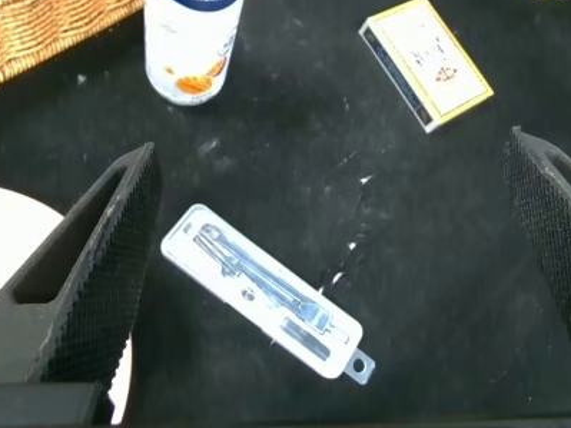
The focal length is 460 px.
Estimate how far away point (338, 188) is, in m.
0.311
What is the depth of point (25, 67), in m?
0.280
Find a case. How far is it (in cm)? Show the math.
Position in the image: (261, 292)
Endpoints: (246, 318), (284, 268)
Apparent size = √((284 − 246)² + (318 − 268)²) = 63 px
True size ≈ 3.5 cm
Distance from the camera = focal length × true size ÷ apparent size = 460 × 3.5 ÷ 63 = 25.6 cm
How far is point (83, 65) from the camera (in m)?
0.293
